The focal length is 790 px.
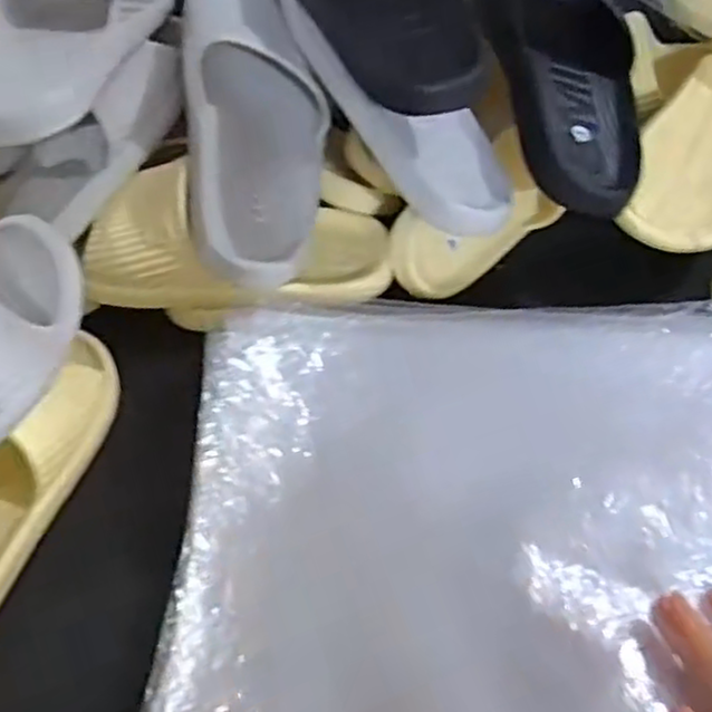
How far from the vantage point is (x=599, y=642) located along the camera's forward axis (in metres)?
0.436

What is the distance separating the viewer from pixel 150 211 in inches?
22.84

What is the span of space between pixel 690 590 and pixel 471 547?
5.15 inches

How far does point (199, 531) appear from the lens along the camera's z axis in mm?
480

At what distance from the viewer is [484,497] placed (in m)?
0.483

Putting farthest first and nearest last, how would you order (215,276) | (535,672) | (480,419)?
(215,276) > (480,419) > (535,672)

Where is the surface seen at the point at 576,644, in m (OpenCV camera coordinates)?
(0.126, 0.163, 0.438)

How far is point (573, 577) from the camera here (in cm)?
45.6

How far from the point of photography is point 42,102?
0.533 meters

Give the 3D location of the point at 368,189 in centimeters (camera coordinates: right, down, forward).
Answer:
(1.3, -13.3, 62.3)

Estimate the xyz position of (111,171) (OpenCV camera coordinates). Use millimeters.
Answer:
(-176, -136, 592)

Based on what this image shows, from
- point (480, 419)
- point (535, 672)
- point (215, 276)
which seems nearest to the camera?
point (535, 672)

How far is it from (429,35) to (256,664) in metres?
0.393

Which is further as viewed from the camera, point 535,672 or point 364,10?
point 364,10

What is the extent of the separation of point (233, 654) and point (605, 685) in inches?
8.11

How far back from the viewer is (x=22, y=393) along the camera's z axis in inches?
19.53

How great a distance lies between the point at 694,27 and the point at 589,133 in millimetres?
237

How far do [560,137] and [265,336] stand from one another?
24.7 cm

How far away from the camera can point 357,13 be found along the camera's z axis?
509mm

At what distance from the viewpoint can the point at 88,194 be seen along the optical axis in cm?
59.1

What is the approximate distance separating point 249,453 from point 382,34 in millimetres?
280

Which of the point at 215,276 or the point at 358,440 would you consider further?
the point at 215,276

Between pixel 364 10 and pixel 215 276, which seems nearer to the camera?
pixel 364 10
